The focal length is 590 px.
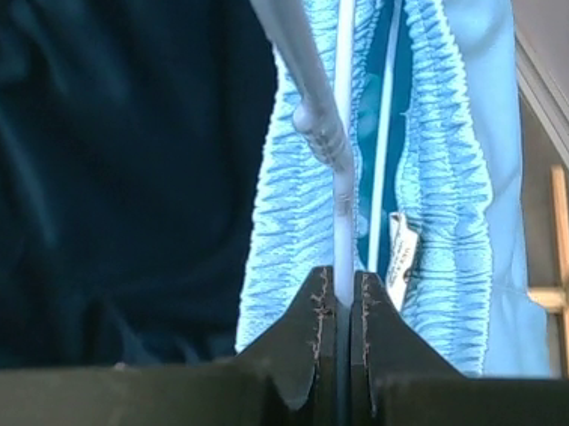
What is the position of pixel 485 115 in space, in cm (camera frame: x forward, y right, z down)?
(18.1, 6.4, -3.1)

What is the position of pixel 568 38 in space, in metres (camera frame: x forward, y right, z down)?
(0.567, 0.288, -0.178)

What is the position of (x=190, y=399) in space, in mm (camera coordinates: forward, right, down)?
(34, -5, 11)

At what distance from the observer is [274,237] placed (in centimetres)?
16.9

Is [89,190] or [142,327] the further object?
[142,327]

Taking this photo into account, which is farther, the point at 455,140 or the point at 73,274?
the point at 73,274

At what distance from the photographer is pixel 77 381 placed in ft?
0.117

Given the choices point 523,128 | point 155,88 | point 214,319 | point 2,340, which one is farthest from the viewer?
point 523,128

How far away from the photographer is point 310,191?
16.8 centimetres

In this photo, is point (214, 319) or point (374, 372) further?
point (214, 319)

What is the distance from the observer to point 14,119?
0.299 m

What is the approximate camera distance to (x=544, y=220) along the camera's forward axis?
568 mm

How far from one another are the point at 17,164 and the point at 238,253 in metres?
0.213

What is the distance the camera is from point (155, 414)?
0.034 meters

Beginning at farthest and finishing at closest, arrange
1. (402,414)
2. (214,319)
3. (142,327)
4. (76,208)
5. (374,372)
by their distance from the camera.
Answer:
(214,319) → (142,327) → (76,208) → (374,372) → (402,414)

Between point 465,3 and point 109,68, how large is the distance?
0.192 m

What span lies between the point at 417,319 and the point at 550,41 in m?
0.554

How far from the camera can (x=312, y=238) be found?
0.548ft

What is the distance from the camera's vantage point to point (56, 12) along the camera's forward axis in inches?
10.98

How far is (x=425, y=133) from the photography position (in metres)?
0.174

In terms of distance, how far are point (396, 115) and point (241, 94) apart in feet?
0.645

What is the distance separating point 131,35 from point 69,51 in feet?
0.098
